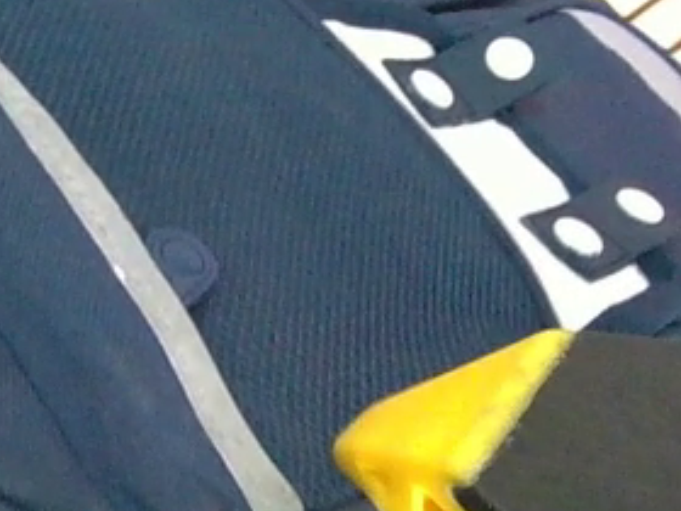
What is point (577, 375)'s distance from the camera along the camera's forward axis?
0.135 meters

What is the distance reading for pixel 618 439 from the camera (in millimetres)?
126

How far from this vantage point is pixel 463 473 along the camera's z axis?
4.72 inches

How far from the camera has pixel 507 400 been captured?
0.131 m

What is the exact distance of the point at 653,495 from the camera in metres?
0.118

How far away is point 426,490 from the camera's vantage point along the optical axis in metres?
0.123

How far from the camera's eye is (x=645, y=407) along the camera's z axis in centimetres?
13.1
